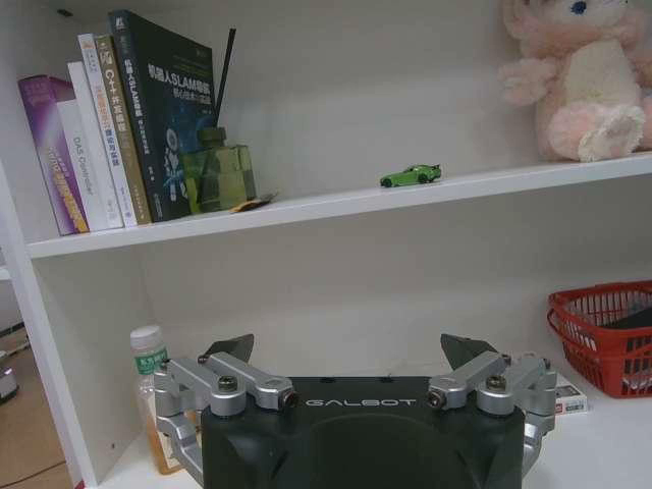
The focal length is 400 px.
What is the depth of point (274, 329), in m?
0.750
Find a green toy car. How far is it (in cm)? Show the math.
Location: (411, 175)
Edges: (379, 180), (441, 171)
Apparent span = √((441 − 379)² + (180 − 171)²) = 63 px
Real span ≈ 8.3 cm
Depth = focal length × real span ÷ apparent span = 400 × 8.3 ÷ 63 = 52.7 cm
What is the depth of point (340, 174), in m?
0.688
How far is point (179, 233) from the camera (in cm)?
47.4
